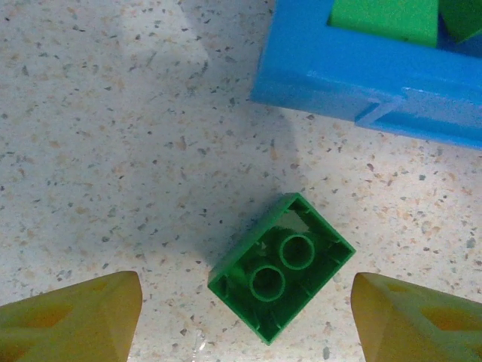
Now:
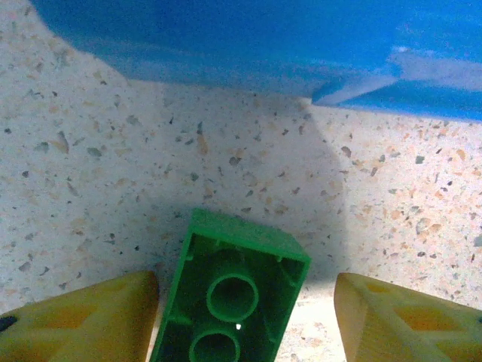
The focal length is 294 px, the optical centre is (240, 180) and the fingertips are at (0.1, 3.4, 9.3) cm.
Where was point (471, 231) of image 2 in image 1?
[464, 235]
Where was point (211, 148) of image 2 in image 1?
[278, 156]
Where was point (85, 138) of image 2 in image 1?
[197, 141]
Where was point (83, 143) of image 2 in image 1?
[195, 145]
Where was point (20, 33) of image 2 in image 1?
[170, 75]
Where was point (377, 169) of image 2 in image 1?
[392, 181]
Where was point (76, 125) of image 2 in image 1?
[193, 133]
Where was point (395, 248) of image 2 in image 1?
[406, 242]
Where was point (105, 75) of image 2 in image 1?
[216, 104]
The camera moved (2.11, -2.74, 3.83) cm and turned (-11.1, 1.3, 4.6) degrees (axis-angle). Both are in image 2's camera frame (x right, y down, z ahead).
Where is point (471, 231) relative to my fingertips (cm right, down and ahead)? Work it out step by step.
In image 1: (464, 235)
Lens distortion: small
Corrected for the turn = (464, 235) rotated by (11.1, -1.3, -4.6) degrees = (453, 160)
Disparity in y = 160 - 231 = -71 px
Pixels from centre = 160 - 180 = -20 px
Depth = (focal length · move down - pixels from centre · move ahead) / disparity = (294 · (-2.74) - (-20) · 3.83) / (-71) = (-805.56 - (-76.6)) / (-71) = -728.96 / (-71) = 10.3 cm
Right of the camera = (x - centre x) · depth / focal length = (471 - 240) · 10.3 / 294 = 8.1 cm
Down from the camera = (y - centre y) · depth / focal length = (231 - 180) · 10.3 / 294 = 1.8 cm
Offset = (right, down, depth) - fingertips = (8.1, 1.8, 10.3) - (0.1, 3.4, 9.3) = (8.0, -1.6, 1.0) cm
Would the fingertips close on that exact spot? no
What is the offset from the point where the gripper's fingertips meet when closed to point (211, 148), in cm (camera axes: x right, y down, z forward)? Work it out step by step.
In image 1: (278, 156)
Lens distortion: small
Corrected for the turn = (278, 156) rotated by (11.1, -1.3, -4.6) degrees = (268, 94)
Disparity in x = 268 - 211 = 57 px
Pixels from centre = 268 - 240 = 28 px
Depth = (focal length · move right - pixels from centre · move ahead) / disparity = (294 · 2.11 - 28 · 3.83) / 57 = (620.34 - 107.24) / 57 = 513.1 / 57 = 9.0 cm
Right of the camera = (x - centre x) · depth / focal length = (211 - 240) · 9.0 / 294 = -0.9 cm
Down from the camera = (y - centre y) · depth / focal length = (148 - 180) · 9.0 / 294 = -1.0 cm
Offset = (right, down, depth) - fingertips = (-0.9, -1.0, 9.0) - (0.1, 3.4, 9.3) = (-1.0, -4.4, -0.3) cm
Would the fingertips close on that exact spot? no
